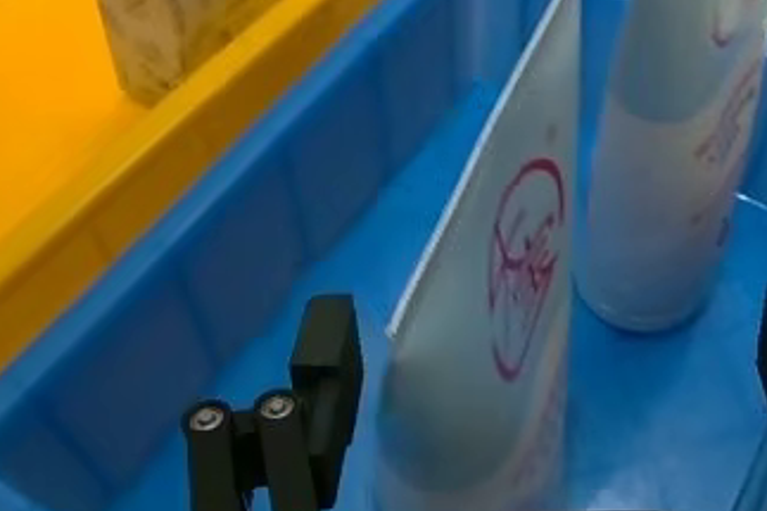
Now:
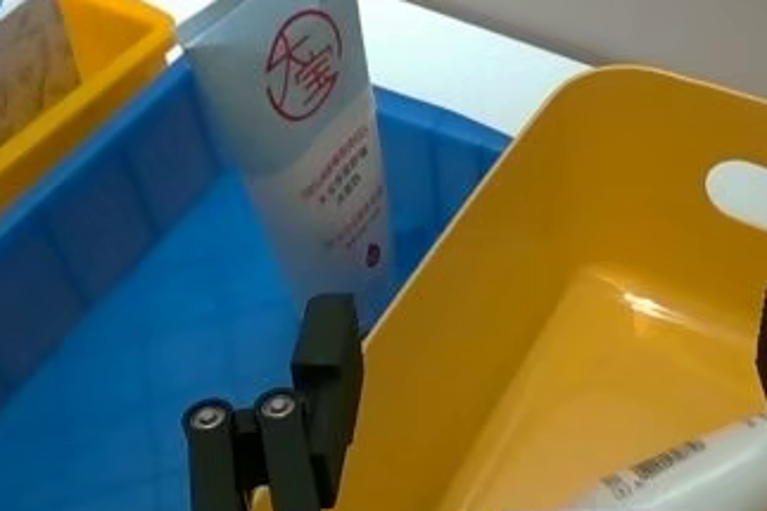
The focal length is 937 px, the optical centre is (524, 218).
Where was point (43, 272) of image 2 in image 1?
[273, 222]
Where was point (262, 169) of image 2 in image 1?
[661, 113]
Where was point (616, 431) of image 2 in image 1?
out of view
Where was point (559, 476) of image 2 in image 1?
out of view
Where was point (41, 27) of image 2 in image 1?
out of view
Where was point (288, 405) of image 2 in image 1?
on the gripper
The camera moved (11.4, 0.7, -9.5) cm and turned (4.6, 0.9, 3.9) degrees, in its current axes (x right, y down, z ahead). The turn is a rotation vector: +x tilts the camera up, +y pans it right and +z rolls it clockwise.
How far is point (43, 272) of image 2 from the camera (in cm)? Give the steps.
In image 1: (273, 222)
Lens distortion: small
Without the rotation = (273, 222) rotated by (-4.6, -0.9, -3.9) degrees = (259, 315)
Parallax in x = 259 - 43 = 216 px
Pixels from centre = 259 - 524 = -265 px
Depth = (focal length × move right - pixels from centre × move ahead) / parallax = (937 × 11.4 - (-265) × (-9.5)) / 216 = (10681.8 - 2517.5) / 216 = 8164.3 / 216 = 37.8 cm
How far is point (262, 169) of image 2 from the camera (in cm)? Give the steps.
In image 1: (661, 113)
Lens distortion: small
Without the rotation = (661, 113) rotated by (-4.6, -0.9, -3.9) degrees = (640, 180)
Parallax in x = 640 - 262 = 378 px
Pixels from centre = 640 - 524 = 116 px
Depth = (focal length × move right - pixels from centre × move ahead) / parallax = (937 × 11.4 - 116 × (-9.5)) / 378 = (10681.8 - (-1102)) / 378 = 11783.8 / 378 = 31.2 cm
